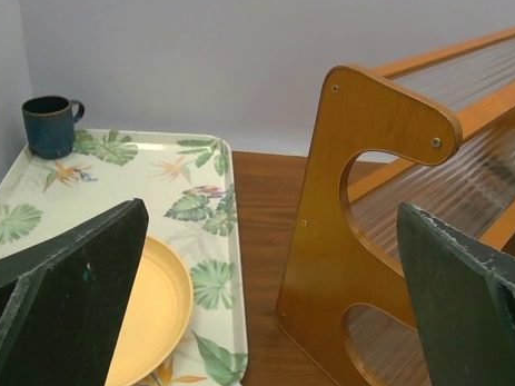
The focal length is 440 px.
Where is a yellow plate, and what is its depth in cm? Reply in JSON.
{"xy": [159, 309], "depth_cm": 45.1}
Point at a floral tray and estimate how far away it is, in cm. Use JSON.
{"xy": [179, 174], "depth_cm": 66.3}
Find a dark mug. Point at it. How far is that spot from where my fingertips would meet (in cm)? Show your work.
Where the fingertips would meet: at (270, 213), depth: about 14.8 cm
Dark mug: at (50, 116), depth: about 60.4 cm
Ahead = object depth - fingertip depth = 60.4 - 14.8 = 45.6 cm
Right of the fingertips: about -33.4 cm
Down from the fingertips: about -6.0 cm
Straight-line distance = sqrt(ahead^2 + right^2 + down^2) = sqrt(45.6^2 + (-33.4)^2 + (-6.0)^2) = 56.8 cm
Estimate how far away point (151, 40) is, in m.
0.675
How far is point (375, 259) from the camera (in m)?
0.341
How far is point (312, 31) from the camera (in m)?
0.690
